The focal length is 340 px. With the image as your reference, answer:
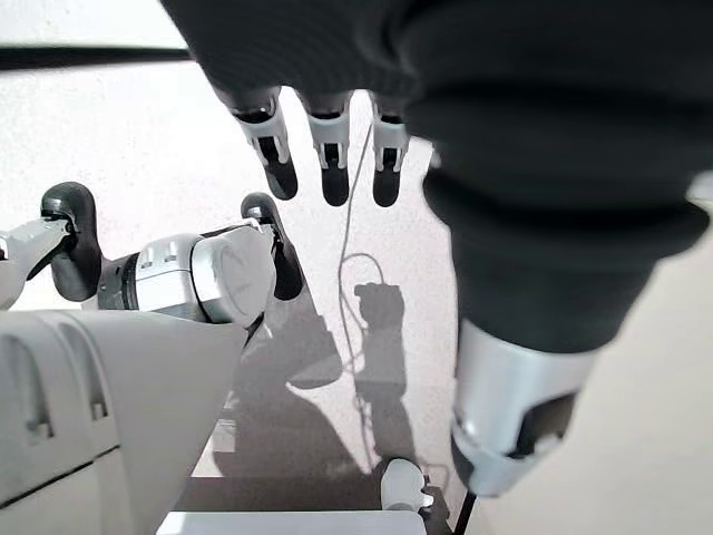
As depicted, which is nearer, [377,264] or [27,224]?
[27,224]

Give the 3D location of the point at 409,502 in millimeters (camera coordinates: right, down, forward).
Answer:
(120, 422, 696)

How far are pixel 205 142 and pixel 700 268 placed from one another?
2.333 feet

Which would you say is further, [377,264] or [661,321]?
[377,264]

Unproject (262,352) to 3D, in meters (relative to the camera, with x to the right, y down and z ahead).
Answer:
(-0.172, 0.114, 0.667)

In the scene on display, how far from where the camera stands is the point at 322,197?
607 mm

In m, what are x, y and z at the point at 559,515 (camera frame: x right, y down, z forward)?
(0.350, 0.369, 0.573)

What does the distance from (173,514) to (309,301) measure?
0.452 metres

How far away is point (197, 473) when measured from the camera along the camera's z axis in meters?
0.706

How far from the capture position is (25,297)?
596mm

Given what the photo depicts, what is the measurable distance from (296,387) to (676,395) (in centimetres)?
57.6

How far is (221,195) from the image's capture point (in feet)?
1.924

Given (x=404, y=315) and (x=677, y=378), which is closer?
(x=677, y=378)

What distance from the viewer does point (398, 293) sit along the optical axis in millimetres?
658

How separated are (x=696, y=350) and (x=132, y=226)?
0.819 meters

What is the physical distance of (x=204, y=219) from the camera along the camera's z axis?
59.2 centimetres

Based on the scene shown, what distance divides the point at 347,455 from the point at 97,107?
761 mm

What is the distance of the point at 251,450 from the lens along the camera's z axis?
705mm

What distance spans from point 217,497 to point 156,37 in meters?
0.838

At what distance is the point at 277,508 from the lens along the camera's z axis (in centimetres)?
73.8

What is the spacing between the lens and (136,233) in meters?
0.587
